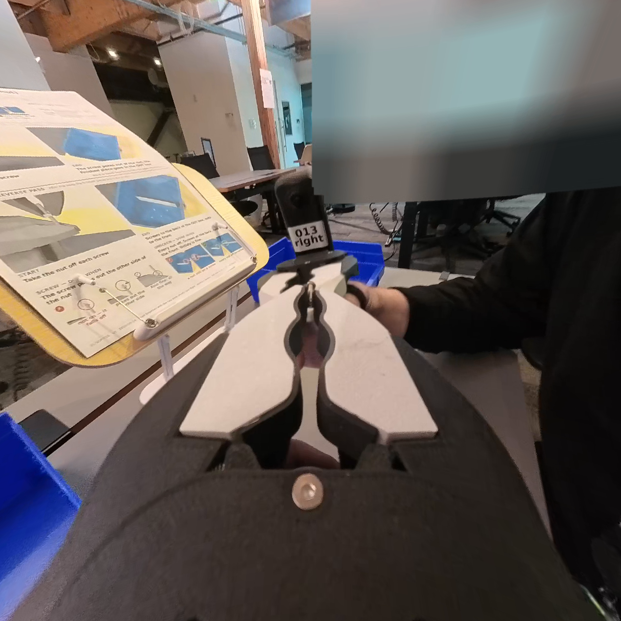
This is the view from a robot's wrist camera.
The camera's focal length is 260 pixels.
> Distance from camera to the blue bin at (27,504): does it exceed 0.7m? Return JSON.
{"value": false}
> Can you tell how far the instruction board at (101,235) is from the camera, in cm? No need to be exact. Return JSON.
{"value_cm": 32}
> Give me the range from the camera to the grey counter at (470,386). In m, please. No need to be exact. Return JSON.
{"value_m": 0.40}
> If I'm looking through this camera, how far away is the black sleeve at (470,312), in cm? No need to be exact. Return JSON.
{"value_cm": 39}
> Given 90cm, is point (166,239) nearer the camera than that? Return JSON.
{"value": true}
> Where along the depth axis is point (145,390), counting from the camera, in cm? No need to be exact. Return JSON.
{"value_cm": 44}
